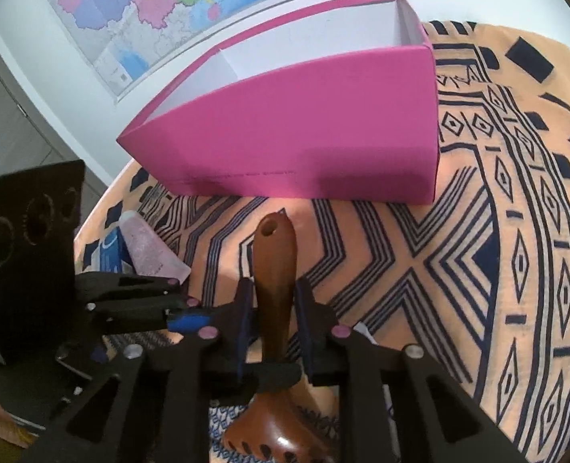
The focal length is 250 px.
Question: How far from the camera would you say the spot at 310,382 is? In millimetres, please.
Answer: The depth is 70 millimetres.

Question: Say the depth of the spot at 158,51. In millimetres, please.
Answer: About 385 millimetres from the camera.

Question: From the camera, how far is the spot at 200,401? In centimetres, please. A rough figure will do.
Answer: Maybe 5 centimetres.

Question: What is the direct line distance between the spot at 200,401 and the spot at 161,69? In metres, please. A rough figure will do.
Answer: Straight line: 0.63 metres.

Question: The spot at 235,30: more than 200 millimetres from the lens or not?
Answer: Yep

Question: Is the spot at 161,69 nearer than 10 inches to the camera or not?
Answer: Nope

